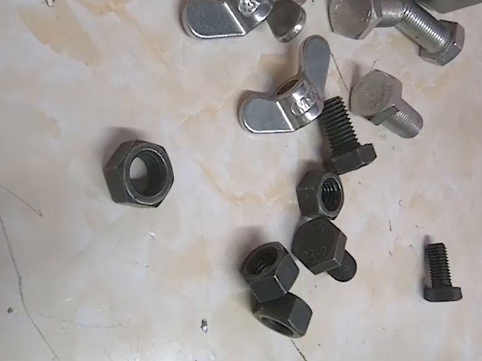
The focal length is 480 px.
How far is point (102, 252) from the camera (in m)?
0.16
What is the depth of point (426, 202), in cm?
29.7
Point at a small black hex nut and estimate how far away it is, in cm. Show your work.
Location: (143, 192)
Edge pixels: (104, 168), (173, 178)
Size in pixels = √((173 - 104)² + (178 - 168)²) = 70 px
Actual size ≈ 2.4 cm
Depth = focal length × actual size / size in pixels = 480 × 2.4 / 70 = 16.5 cm
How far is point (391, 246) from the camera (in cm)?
27.2
